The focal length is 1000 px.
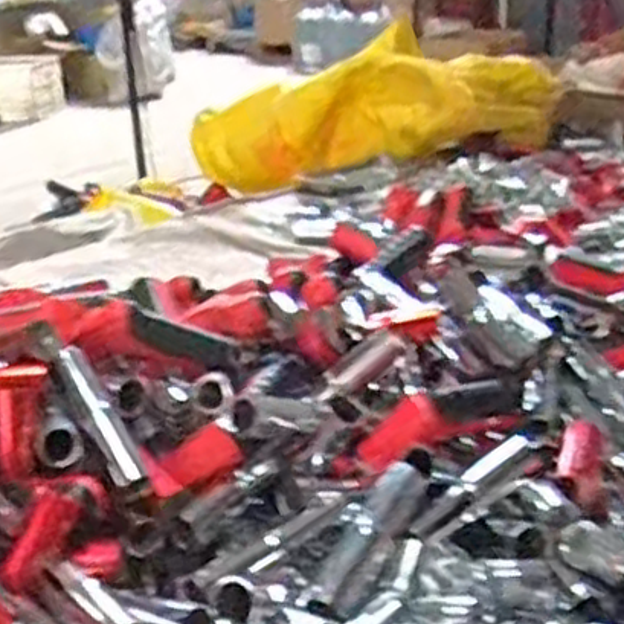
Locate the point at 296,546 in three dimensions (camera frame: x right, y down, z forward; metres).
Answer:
(-0.010, 0.149, 0.628)

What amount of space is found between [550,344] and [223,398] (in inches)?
11.23

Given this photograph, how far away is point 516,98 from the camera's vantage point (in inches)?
66.51

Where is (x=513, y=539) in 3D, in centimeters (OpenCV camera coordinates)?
(13.2, 14.9, 65.4)

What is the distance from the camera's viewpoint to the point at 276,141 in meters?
2.051

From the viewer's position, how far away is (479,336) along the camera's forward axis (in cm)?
83.9

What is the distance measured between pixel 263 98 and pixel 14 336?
136.9 centimetres

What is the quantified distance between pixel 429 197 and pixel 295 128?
1.908ft

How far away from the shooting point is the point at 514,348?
2.723 ft

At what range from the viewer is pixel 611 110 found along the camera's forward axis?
76.17 inches

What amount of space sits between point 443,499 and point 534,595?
0.096 meters

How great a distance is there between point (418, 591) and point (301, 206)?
1.102m

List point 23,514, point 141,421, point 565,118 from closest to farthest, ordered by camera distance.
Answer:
point 23,514
point 141,421
point 565,118

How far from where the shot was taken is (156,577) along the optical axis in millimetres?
669

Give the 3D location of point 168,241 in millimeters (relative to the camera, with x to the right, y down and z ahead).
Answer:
(-219, -107, 1527)

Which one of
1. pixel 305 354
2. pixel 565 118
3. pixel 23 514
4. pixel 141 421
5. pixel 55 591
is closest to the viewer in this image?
pixel 55 591

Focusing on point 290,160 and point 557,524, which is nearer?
point 557,524

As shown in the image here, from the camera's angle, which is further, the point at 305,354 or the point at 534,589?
the point at 305,354

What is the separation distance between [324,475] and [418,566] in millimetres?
127

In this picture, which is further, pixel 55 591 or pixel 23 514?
pixel 23 514

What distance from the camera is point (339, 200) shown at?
5.343 feet

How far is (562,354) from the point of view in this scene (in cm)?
85.3

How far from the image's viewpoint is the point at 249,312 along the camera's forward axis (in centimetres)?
88.5
